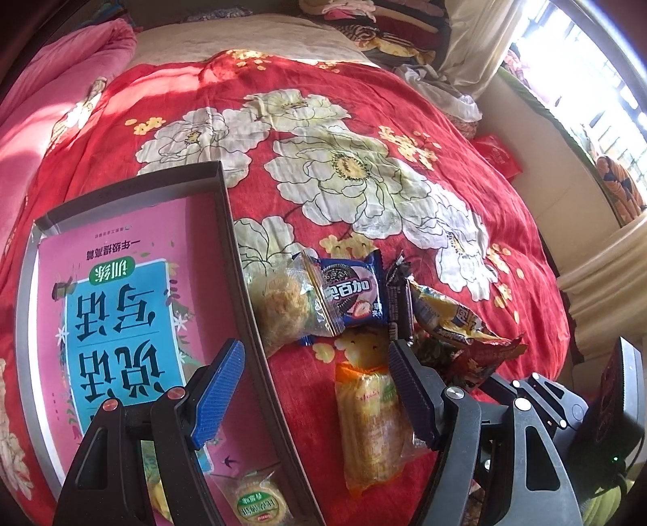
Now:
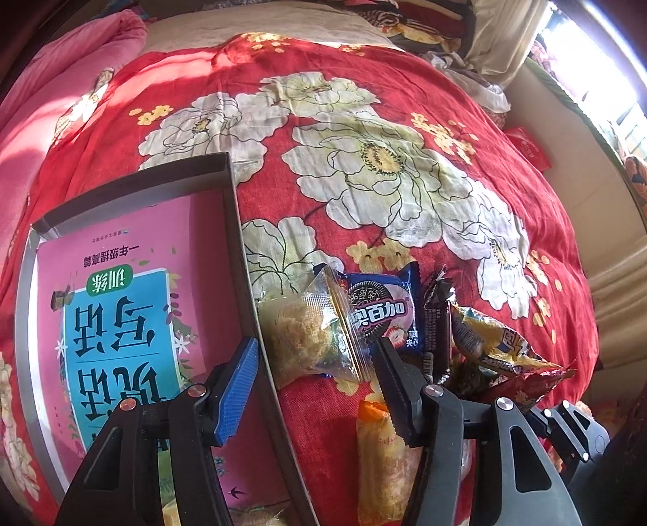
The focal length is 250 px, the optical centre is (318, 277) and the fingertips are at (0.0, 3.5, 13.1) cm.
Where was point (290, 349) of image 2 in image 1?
[275, 314]
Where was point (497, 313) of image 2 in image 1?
[457, 295]
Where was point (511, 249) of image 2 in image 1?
[469, 241]
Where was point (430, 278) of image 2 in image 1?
[393, 264]
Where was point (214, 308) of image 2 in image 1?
[209, 291]
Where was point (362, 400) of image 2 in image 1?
[338, 364]
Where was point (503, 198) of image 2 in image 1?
[462, 198]
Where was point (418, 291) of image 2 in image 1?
[381, 274]
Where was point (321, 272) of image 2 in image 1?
[299, 256]
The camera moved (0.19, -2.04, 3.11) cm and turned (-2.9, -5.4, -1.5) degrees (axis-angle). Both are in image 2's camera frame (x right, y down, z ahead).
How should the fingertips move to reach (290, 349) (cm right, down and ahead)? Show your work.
In image 1: (275, 314)
Lens distortion: small
Without the rotation = (275, 314) rotated by (2.9, 5.4, 1.5) degrees = (298, 300)
Parallax in y = 300 − 349 = -49 px
Pixels from centre = 300 − 277 = 23 px
Depth = (focal length × move down − pixels from centre × move ahead) / parallax = (250 × (-2.04) − 23 × 3.11) / (-49) = (-510 − 71.53) / (-49) = -581.53 / (-49) = 11.9 cm
Right of the camera = (x − centre x) × depth / focal length = (290 − 318) × 11.9 / 250 = -1.3 cm
Down from the camera = (y − centre y) × depth / focal length = (349 − 277) × 11.9 / 250 = 3.4 cm
Offset = (right, down, depth) − fingertips = (-1.3, 3.4, 11.9) − (0.0, 3.5, 13.1) = (-1.3, -0.1, -1.2) cm
Between the fingers? yes
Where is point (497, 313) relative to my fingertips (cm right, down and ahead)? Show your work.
In image 1: (457, 295)
Lens distortion: too large to triangulate
Estimated depth ≈ 17.0 cm
Right of the camera ≈ 15.1 cm
Down from the camera ≈ 3.0 cm
Offset = (right, down, depth) − fingertips = (15.1, 3.0, 17.0) − (0.0, 3.5, 13.1) = (15.1, -0.5, 3.9) cm
Between the fingers? no
